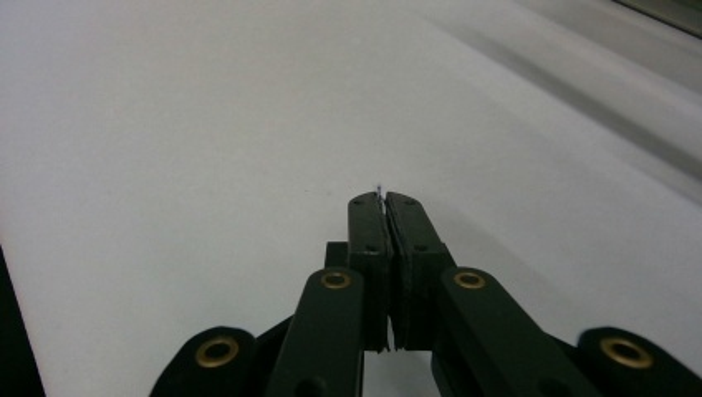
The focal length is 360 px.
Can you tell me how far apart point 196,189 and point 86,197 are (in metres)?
0.049

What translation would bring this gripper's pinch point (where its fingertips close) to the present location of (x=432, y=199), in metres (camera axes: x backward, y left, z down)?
(-0.017, -0.021, -0.006)

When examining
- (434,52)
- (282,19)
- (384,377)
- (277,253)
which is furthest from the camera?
(282,19)

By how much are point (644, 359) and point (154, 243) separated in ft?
0.470

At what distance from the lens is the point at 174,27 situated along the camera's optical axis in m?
0.199

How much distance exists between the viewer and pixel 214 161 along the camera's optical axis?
15.0cm

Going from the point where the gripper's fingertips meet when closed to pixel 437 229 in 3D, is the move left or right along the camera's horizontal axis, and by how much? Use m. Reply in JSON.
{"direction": "right", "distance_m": 0.021}

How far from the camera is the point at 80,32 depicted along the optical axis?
0.684 ft

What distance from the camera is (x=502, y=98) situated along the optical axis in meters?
0.147

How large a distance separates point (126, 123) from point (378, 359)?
0.153m

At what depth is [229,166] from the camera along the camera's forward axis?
0.486ft

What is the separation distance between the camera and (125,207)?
0.145 meters

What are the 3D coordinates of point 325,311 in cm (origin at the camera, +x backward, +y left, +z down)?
(-6.2, 0.4, 2.0)

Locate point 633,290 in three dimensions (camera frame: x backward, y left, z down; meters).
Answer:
(-0.107, -0.085, 0.028)

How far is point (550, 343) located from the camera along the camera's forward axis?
0.053 meters

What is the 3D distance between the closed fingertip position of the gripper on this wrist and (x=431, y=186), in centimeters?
3.1

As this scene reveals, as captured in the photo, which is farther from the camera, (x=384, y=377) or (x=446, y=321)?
(x=384, y=377)

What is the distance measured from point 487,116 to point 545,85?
3.0 cm

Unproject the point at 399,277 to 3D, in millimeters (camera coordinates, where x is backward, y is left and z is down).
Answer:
(-81, -11, 18)

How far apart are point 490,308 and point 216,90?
0.157 m

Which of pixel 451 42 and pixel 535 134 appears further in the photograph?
pixel 451 42

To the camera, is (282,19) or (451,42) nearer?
(451,42)

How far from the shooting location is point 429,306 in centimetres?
7.7

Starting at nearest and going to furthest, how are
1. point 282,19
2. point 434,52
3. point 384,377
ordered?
point 384,377 < point 434,52 < point 282,19

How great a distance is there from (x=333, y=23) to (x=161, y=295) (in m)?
0.147

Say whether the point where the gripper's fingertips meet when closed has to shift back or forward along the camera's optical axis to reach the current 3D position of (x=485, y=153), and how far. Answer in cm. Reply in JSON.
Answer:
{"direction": "forward", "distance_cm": 2.3}

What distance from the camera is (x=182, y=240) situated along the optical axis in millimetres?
134
